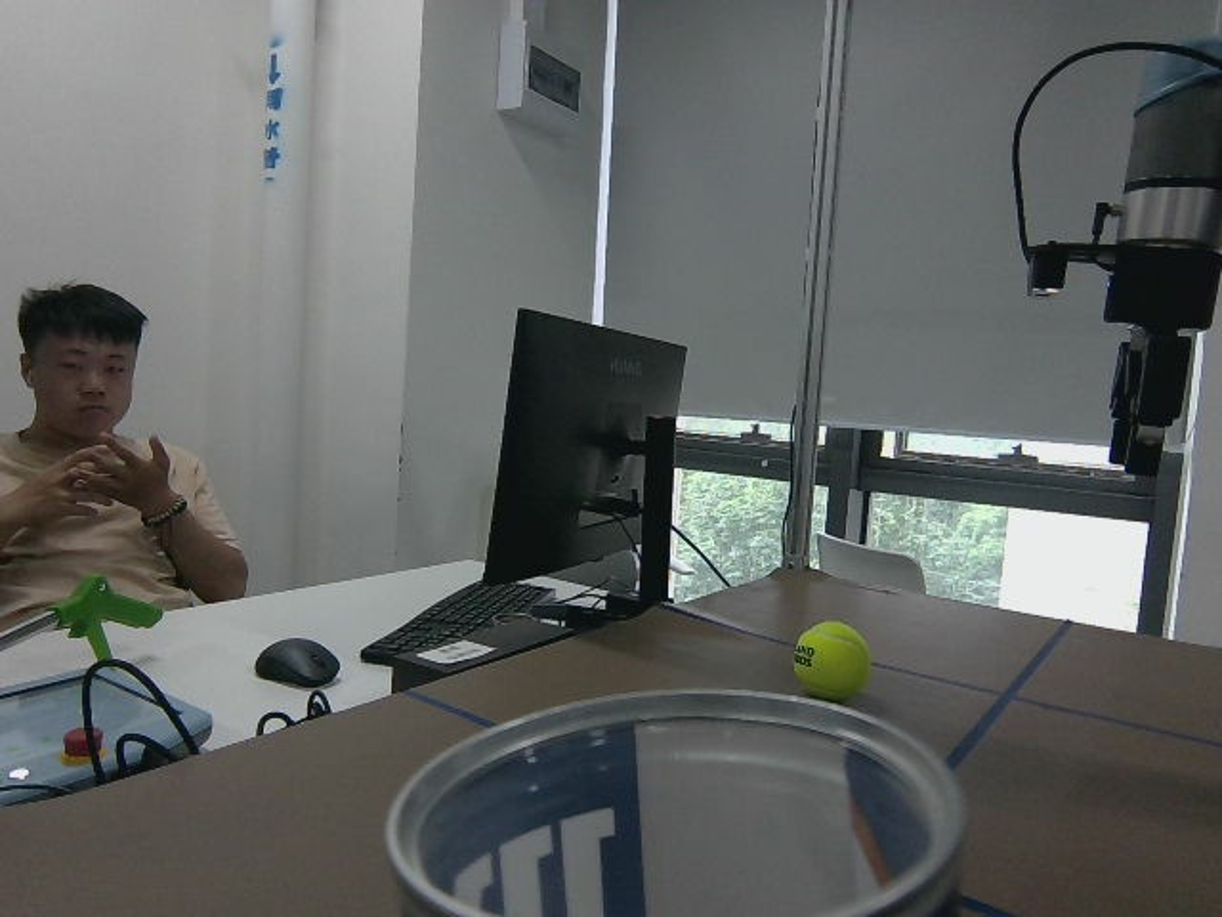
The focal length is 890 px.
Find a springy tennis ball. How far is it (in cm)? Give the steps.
Position in the image: (829, 654)
Edges: (795, 661), (869, 661)
Apparent size = 869 − 795 = 74 px
Actual size ≈ 6.4 cm
Distance from the camera = focal length × actual size ÷ apparent size = 890 × 6.4 ÷ 74 = 77.0 cm
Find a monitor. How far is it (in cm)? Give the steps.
Position in the image: (592, 402)
Edges: (578, 564), (608, 329)
Apparent size = √((608 − 578)² + (564 − 329)²) = 237 px
Actual size ≈ 31.2 cm
Distance from the camera = focal length × actual size ÷ apparent size = 890 × 31.2 ÷ 237 = 117.2 cm
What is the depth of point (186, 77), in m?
2.418
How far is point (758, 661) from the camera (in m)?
0.888
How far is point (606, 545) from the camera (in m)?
1.233
